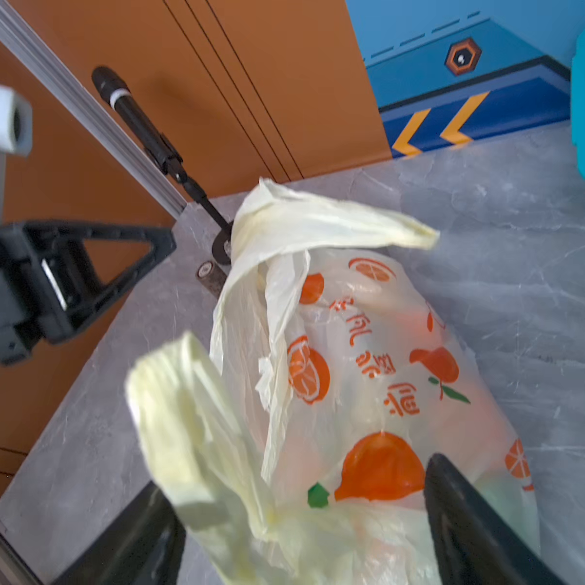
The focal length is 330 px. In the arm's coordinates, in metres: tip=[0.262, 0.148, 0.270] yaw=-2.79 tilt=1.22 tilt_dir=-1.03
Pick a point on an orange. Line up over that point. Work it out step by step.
Orange: pixel (381, 470)
Spot straight below the gripper: (407, 522)
Offset right in the picture ≈ -0.010 m
Offset up in the picture ≈ 0.025 m
Picture right, in the arm's axes = (cos(yaw), sin(yaw)) = (cos(-2.79), sin(-2.79)) = (-0.939, -0.344)
Picture up, in the arm's axes = (-sin(yaw), cos(yaw)) = (0.344, -0.939)
Move = offset right × picture right + offset up × picture up = -0.010 × (-0.939, -0.344) + 0.025 × (0.344, -0.939) = (0.018, -0.020) m
Goal = tip + move = (0.262, 0.148) + (0.018, -0.020) = (0.280, 0.128) m
Distance to move = √(0.018² + (-0.020)²) = 0.027 m
Lined up before moving (within 0.02 m)? 0.027 ≥ 0.02, so no
